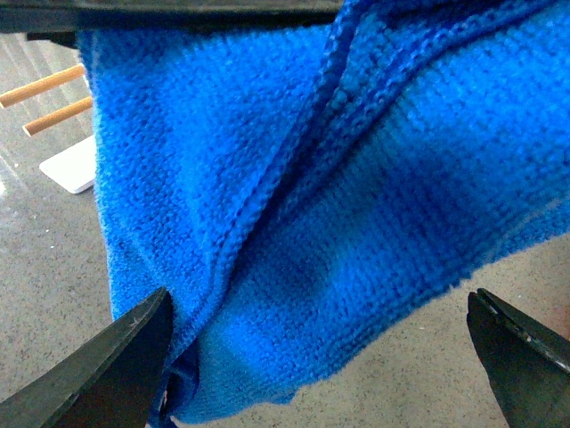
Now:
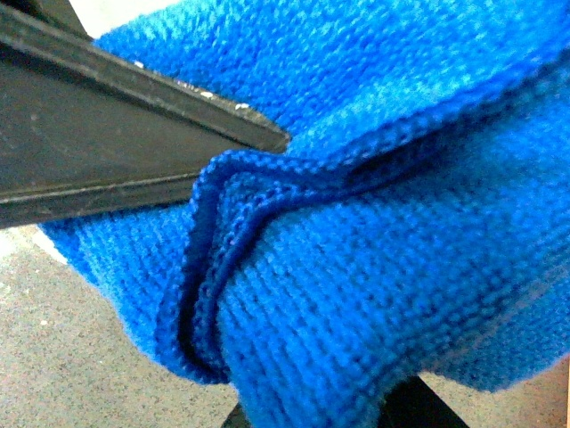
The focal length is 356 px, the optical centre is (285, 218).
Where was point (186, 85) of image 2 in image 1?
out of view
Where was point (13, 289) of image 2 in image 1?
[21, 212]
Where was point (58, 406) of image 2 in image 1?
[68, 324]
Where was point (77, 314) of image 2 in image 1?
[86, 240]
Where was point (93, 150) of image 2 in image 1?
out of view
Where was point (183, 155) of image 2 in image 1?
out of view
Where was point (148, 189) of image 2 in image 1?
out of view
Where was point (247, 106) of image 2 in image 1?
out of view
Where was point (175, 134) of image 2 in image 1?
out of view
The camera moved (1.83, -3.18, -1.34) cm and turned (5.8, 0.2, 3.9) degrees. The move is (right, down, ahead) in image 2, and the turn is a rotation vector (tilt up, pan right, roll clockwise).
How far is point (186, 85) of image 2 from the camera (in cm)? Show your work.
Match in image 1: out of view, so can't triangulate
Depth ≈ 6.8 cm
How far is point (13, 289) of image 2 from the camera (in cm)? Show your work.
Match in image 1: (21, 212)
Lens distortion: small
Without the rotation = (21, 212) rotated by (-5.8, -0.2, -3.9) degrees = (19, 266)
Disparity in y = 266 - 289 = -23 px
Pixels from centre = 266 - 218 = 48 px
Depth = (focal length · move down - pixels from centre · move ahead) / disparity = (356 · (-3.18) - 48 · (-1.34)) / (-23) = (-1132.08 - (-64.32)) / (-23) = -1067.76 / (-23) = 46.4 cm
